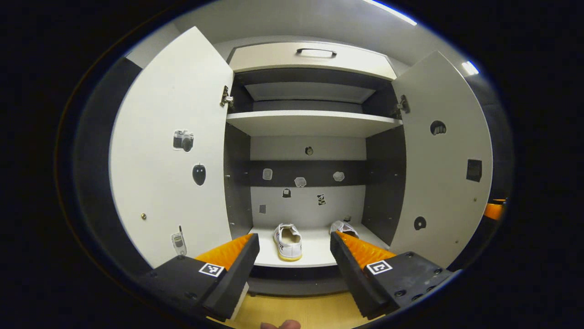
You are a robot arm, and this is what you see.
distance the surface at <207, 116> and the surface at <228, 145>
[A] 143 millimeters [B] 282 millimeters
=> A
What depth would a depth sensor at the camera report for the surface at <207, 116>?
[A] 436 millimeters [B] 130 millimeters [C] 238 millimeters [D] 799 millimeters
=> C
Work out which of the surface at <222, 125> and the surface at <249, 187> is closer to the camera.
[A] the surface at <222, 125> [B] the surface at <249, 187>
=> A
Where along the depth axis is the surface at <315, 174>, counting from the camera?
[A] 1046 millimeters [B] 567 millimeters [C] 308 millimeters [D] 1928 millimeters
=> B
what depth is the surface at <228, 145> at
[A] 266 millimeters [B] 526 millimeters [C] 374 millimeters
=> C
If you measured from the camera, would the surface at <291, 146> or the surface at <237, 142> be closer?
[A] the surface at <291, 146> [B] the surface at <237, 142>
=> B
